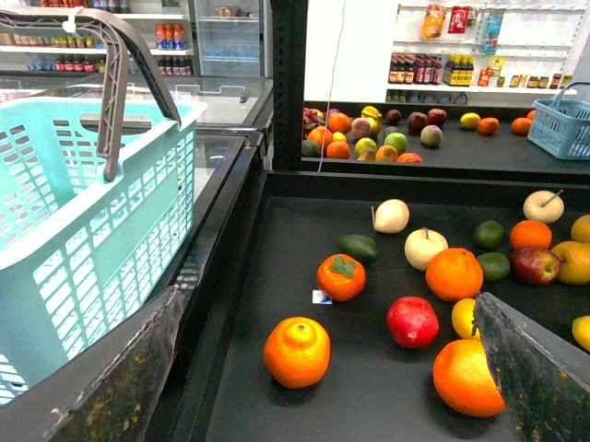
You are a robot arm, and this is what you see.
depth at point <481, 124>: 155 centimeters
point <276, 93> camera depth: 91 centimeters
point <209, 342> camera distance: 49 centimeters
